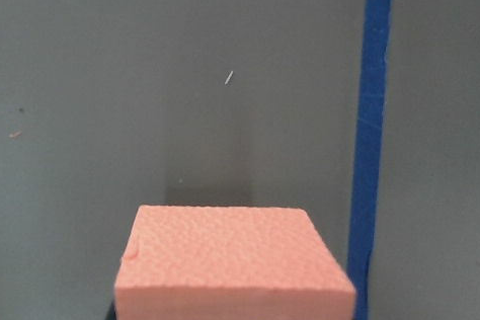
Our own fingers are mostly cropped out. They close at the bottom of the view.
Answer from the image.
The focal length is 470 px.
Are the gripper fingertips closer than 78mm to the block? Answer in JSON. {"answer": true}
